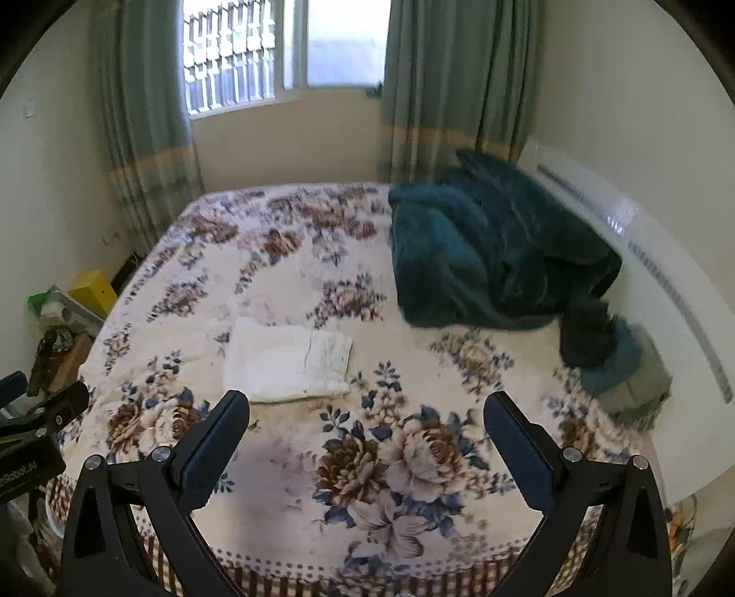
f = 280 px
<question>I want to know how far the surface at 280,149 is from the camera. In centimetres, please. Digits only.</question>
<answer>133.4</answer>
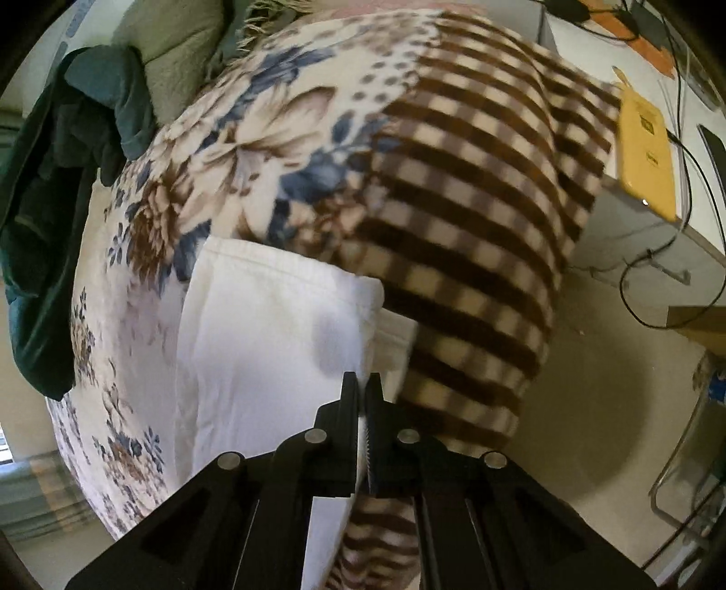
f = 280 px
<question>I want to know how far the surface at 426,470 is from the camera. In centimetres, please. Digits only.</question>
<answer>6.5</answer>
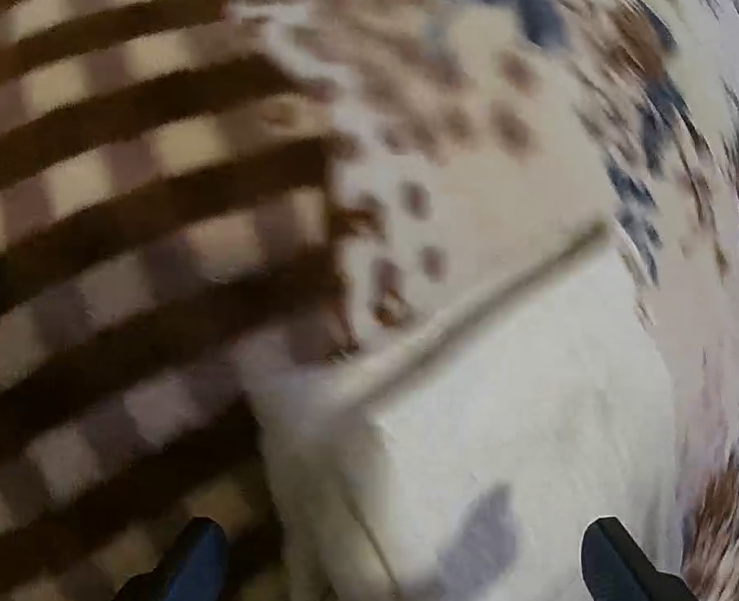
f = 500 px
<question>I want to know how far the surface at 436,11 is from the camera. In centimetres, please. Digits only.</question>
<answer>16.9</answer>
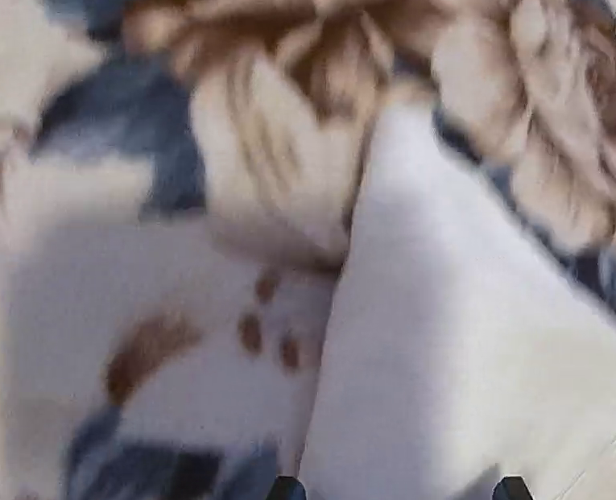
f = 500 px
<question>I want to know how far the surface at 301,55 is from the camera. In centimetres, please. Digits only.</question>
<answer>16.7</answer>
